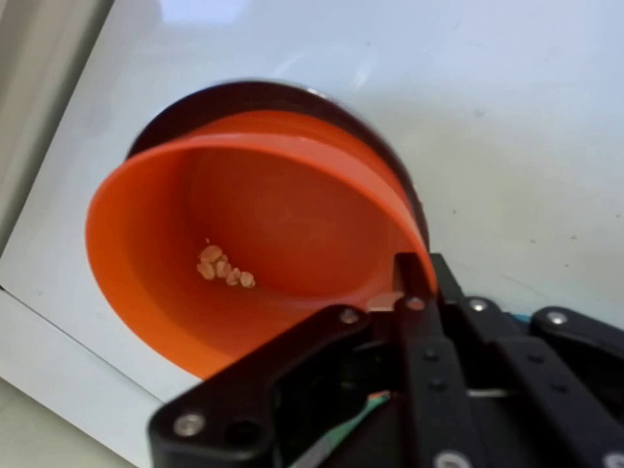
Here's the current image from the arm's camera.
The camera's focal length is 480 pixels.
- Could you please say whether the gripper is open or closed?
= Closed on the container's rim.
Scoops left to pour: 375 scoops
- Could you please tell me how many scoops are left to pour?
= There are 375 scoops left to pour.
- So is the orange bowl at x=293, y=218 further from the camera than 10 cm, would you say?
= yes
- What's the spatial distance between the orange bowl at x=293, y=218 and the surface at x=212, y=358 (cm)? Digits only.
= 6.5
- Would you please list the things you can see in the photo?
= I can see an orange cup or bowl holding a few small pale pieces, a dark round container beneath it, a white surface and a black gripper.
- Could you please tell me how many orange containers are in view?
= There is one orange container in view.
